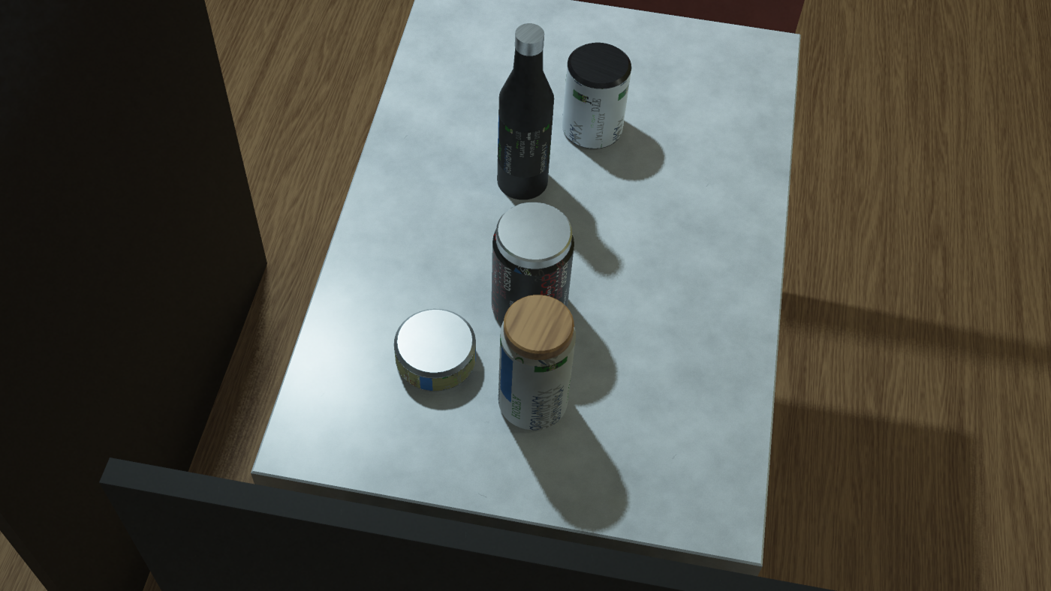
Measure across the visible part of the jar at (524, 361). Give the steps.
Actual size: about 6.9 cm
Edges: (499, 361), (572, 363)
Size in pixels = sqrt((572 - 499)^2 + (363 - 361)^2) = 73 px
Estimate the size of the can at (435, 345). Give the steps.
Actual size: about 8.8 cm
Edges: (435, 309), (435, 391)
Size in pixels = 391 - 309 = 82 px
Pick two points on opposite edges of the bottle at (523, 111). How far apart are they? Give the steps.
Actual size: about 5.8 cm
Edges: (498, 111), (552, 112)
Size in pixels = sqrt((552 - 498)^2 + (112 - 111)^2) = 54 px
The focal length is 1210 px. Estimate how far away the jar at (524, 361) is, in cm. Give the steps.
Distance from the camera = focal length * actual size / size in pixels = 1210 * 6.9 / 73 = 114.4 cm
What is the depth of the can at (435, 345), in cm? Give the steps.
Distance from the camera = focal length * actual size / size in pixels = 1210 * 8.8 / 82 = 129.9 cm
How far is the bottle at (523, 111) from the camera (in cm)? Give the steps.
Distance from the camera = focal length * actual size / size in pixels = 1210 * 5.8 / 54 = 130.0 cm
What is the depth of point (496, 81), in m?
1.513
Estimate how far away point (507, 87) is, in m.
1.288
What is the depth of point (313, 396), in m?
1.247
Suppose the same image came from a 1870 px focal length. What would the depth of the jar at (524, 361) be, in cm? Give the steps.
Distance from the camera = focal length * actual size / size in pixels = 1870 * 6.9 / 73 = 176.8 cm
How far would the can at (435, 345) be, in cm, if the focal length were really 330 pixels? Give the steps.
Distance from the camera = focal length * actual size / size in pixels = 330 * 8.8 / 82 = 35.4 cm
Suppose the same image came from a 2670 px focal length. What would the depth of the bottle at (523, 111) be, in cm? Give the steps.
Distance from the camera = focal length * actual size / size in pixels = 2670 * 5.8 / 54 = 286.8 cm
